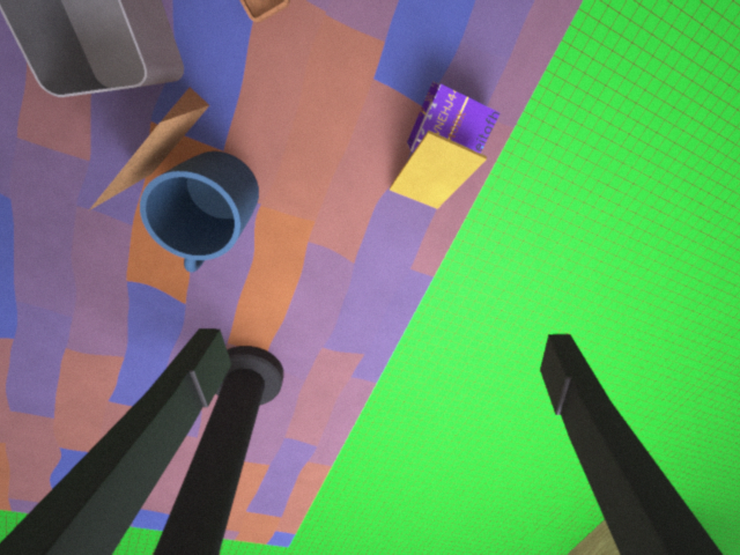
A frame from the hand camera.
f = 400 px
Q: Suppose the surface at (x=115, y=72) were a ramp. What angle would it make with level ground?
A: 0°.
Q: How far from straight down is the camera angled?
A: 29°.
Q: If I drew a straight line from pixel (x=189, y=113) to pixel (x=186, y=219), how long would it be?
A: 0.103 m.
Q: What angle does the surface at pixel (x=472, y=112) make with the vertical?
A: 90°.
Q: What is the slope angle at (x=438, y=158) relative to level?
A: 42°.
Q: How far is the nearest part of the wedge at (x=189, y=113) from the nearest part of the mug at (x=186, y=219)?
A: 0.015 m.
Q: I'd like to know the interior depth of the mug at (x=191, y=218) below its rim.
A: 0.085 m.
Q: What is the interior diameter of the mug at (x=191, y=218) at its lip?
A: 0.069 m.
